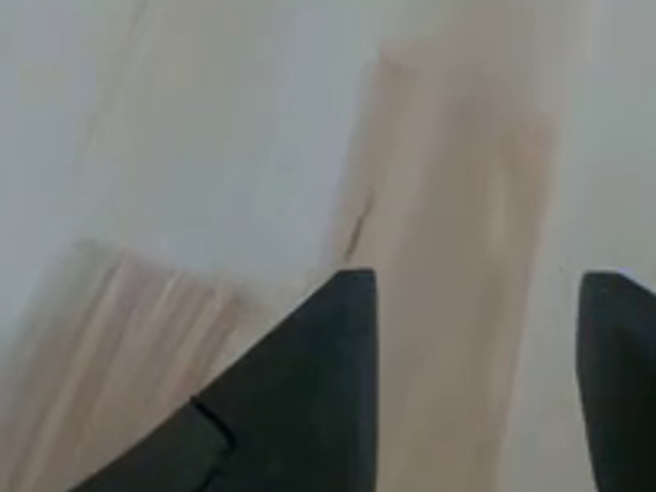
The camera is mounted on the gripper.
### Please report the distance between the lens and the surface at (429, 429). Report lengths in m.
0.182 metres

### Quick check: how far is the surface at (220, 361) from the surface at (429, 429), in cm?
4.0 centimetres

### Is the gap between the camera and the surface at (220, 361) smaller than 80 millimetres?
no

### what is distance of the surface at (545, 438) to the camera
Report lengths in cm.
19.3 centimetres

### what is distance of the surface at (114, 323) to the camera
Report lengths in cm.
15.7 centimetres

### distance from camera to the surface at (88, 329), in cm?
15.5 centimetres

